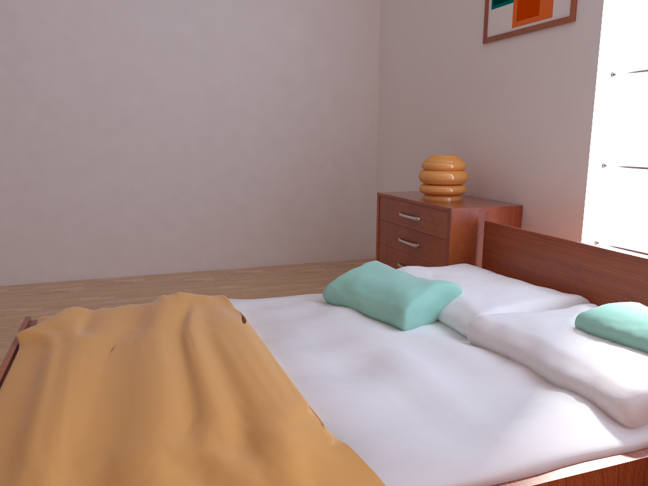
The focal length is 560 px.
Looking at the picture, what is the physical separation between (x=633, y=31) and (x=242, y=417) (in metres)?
2.22

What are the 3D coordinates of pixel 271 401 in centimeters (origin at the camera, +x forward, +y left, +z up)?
(129, 12, -36)

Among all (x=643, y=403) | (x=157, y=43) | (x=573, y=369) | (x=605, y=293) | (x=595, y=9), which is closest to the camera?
(x=643, y=403)

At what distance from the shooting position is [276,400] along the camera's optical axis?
1298 mm

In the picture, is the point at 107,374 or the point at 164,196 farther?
the point at 164,196

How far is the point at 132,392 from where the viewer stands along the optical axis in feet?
4.49

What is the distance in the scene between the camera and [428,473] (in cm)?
109

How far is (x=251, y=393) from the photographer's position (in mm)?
1340

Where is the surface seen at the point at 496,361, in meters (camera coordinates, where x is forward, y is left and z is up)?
(1.62, -0.50, -0.34)

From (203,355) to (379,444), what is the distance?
0.61 m

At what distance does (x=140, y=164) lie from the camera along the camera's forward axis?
147 inches

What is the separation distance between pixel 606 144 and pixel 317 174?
2181 mm

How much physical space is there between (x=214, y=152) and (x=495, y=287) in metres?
2.39

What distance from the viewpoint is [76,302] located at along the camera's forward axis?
3244 mm

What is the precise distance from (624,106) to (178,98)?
266cm

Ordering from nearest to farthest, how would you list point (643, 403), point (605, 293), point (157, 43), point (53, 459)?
point (53, 459), point (643, 403), point (605, 293), point (157, 43)

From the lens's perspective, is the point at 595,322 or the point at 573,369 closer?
the point at 573,369

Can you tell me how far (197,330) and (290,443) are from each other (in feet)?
2.55

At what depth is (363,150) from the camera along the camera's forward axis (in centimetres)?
426

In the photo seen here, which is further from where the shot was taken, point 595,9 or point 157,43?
point 157,43

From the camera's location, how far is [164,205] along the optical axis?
3.84 meters

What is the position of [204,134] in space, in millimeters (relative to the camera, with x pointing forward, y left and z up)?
(3842, 821, 743)

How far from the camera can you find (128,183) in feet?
12.3
